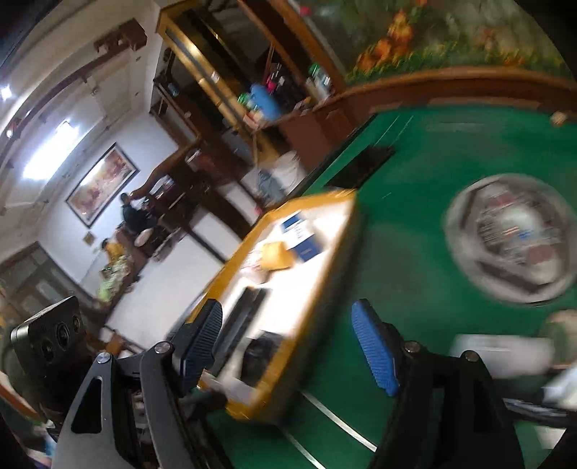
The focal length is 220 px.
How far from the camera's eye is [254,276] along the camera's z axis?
11.93 inches

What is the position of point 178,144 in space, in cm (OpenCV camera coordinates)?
(-232.7, -208.5, 394.8)

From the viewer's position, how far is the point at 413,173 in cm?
29.5

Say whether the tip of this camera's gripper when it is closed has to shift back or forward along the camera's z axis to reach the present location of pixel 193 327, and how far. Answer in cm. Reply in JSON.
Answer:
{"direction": "back", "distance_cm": 4.5}

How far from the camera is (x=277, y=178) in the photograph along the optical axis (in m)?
2.011

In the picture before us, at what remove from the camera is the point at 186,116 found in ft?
9.588

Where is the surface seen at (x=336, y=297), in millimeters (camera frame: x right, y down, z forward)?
(52, 59, 231)

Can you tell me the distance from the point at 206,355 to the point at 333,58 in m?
1.580

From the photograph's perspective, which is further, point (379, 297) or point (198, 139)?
point (198, 139)

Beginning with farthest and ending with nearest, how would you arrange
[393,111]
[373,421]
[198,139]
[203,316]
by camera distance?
[198,139], [393,111], [373,421], [203,316]

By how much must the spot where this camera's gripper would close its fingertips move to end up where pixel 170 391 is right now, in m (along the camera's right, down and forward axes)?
(-0.036, 0.008, -0.081)

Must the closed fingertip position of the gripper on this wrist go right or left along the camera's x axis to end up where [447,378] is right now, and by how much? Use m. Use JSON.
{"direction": "right", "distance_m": 0.053}

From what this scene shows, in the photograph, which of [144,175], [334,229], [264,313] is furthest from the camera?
[144,175]

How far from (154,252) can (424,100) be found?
13.619 ft

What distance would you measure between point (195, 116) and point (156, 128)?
1.657 m

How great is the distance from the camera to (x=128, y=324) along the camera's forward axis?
2.430 m

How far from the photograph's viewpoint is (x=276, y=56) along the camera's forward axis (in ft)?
4.440

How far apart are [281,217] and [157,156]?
4935 millimetres

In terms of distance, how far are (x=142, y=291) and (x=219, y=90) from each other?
303.7 cm

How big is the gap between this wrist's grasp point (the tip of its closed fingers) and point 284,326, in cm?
12.5

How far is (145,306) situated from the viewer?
8.207ft

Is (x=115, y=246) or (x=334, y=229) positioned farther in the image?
(x=115, y=246)

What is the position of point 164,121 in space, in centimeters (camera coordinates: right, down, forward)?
(-262.0, -258.3, 366.0)

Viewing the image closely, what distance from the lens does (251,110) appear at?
5.694ft

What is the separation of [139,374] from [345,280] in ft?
0.725

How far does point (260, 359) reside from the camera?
202 millimetres

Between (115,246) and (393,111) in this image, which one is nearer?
(393,111)
